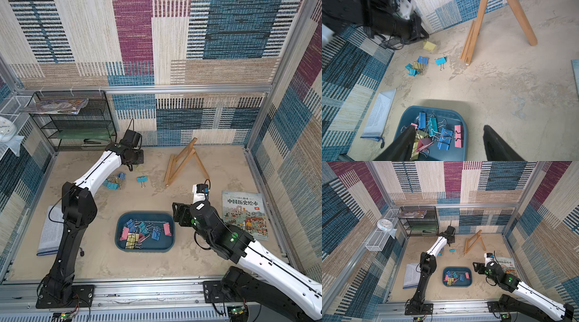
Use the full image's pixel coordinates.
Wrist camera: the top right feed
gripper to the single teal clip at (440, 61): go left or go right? Left for the single teal clip at (440, 61).
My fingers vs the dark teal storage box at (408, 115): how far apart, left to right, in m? 0.157 m to the left, more or less.
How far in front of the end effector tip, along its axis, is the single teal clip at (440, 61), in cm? 36.9 cm from the fingertips.
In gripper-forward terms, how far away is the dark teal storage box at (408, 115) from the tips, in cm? Approximately 18.7 cm.
